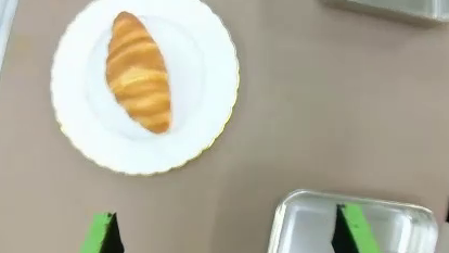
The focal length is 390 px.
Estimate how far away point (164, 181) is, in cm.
44.4
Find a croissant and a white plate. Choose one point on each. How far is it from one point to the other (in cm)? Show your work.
Croissant: pixel (135, 68), depth ≈ 41.0 cm
White plate: pixel (197, 48), depth ≈ 45.0 cm
Difference in the image plane ≈ 7.2 cm
Depth difference = 45.0 − 41.0 = 4.0 cm
Total distance = √(difference in the image plane² + depth difference²) = √(7.2² + 4.0²) = 8.2 cm
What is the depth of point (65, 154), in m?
0.457
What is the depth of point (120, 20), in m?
0.435
